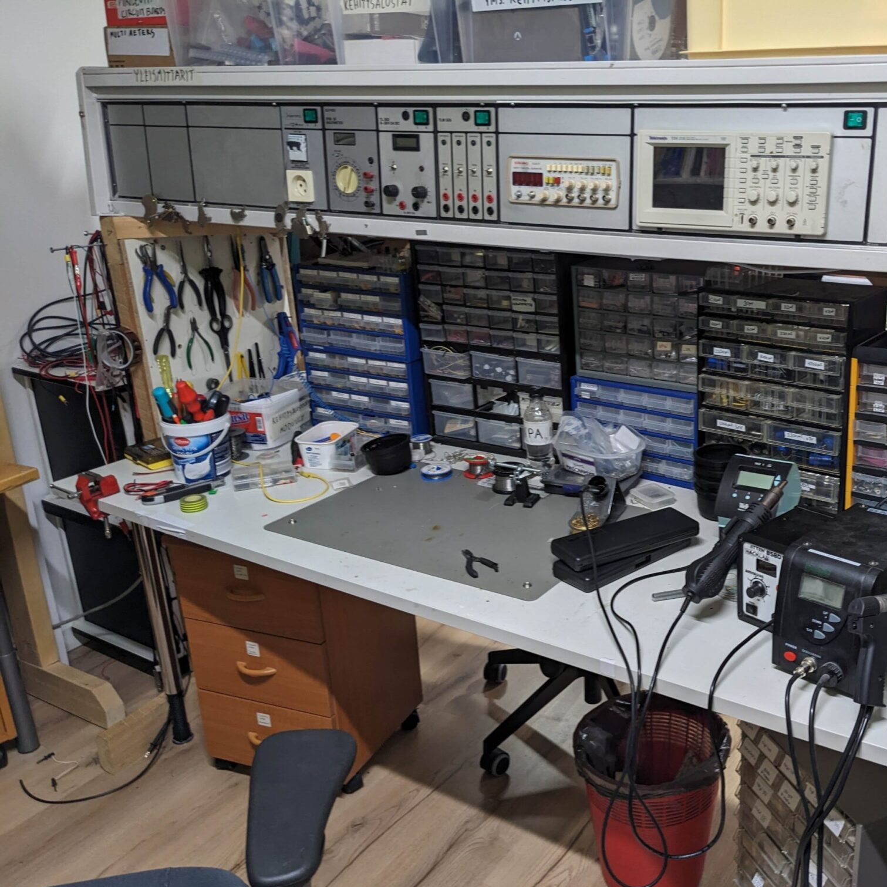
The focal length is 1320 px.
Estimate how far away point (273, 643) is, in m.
2.528
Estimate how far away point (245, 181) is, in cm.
249.6
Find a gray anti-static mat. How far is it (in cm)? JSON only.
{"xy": [439, 530], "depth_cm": 227.7}
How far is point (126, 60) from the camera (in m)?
2.555
